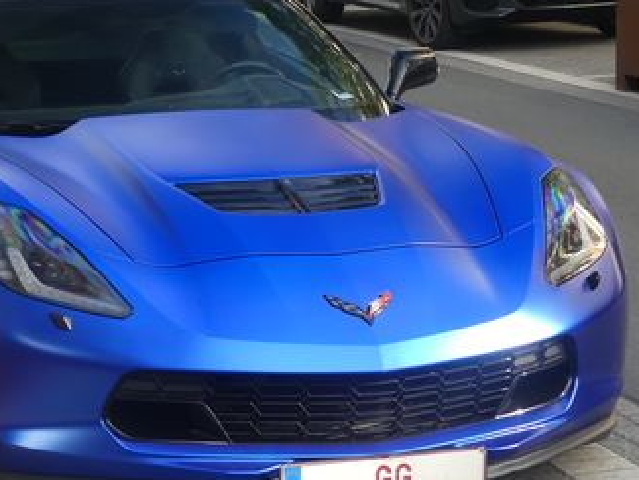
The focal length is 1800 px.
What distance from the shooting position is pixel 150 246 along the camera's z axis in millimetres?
4679

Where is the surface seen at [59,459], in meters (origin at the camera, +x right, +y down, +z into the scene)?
(-0.66, 0.56, 4.58)

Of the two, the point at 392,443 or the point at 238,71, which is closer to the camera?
the point at 392,443

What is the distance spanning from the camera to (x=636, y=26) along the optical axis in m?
13.8

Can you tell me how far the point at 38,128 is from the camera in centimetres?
560

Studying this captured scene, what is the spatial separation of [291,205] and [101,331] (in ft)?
2.40

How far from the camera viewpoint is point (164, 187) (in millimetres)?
4947

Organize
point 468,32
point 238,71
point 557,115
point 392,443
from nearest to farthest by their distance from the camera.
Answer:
point 392,443
point 238,71
point 557,115
point 468,32

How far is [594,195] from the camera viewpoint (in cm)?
548

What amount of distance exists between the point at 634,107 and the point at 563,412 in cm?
850

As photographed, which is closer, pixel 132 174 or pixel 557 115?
pixel 132 174

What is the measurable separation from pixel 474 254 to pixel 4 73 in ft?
6.16

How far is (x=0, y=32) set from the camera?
6.08 meters

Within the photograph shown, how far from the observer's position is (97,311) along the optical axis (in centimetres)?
452

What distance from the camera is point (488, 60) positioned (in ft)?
52.1

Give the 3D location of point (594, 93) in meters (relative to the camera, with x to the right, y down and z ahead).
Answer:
(2.08, -1.10, 13.82)

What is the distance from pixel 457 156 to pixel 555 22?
44.3 feet

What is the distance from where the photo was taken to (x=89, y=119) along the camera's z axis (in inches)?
223

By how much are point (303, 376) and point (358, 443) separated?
0.80 feet

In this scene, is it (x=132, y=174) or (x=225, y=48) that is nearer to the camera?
(x=132, y=174)

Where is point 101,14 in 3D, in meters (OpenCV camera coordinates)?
(-0.75, -0.77, 6.18)

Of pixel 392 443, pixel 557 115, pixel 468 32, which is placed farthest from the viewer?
pixel 468 32

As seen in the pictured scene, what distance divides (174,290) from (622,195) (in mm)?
5544
